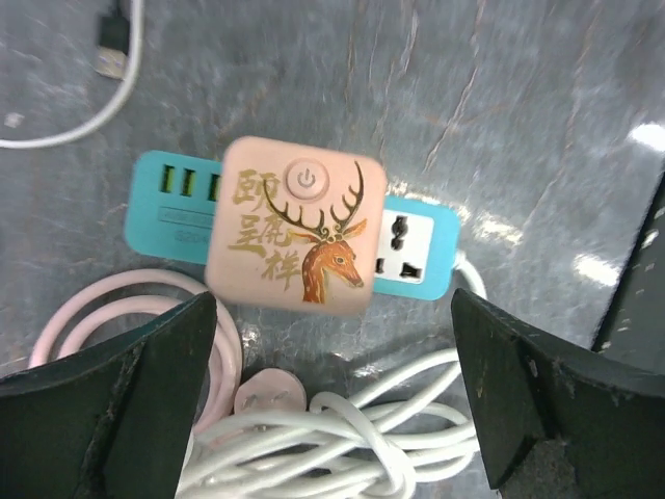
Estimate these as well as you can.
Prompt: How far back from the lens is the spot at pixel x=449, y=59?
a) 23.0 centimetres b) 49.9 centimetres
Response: a

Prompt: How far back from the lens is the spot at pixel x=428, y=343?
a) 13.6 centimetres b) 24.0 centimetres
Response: b

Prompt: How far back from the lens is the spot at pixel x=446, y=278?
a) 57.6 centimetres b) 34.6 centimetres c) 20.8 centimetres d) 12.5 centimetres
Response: c

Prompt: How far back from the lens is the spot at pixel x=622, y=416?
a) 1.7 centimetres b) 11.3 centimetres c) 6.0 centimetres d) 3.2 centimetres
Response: c

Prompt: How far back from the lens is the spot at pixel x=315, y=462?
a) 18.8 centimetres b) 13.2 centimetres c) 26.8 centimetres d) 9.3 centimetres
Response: a

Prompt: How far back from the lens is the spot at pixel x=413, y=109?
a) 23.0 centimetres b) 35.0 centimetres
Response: a

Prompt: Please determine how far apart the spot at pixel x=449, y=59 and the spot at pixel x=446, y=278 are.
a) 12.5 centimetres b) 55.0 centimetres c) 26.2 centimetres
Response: a

